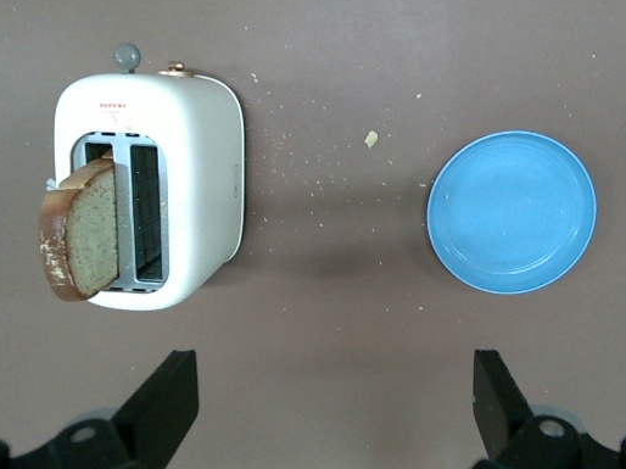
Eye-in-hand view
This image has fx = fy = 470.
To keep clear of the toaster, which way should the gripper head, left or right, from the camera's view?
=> Right.
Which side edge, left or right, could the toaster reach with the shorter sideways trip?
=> Left.
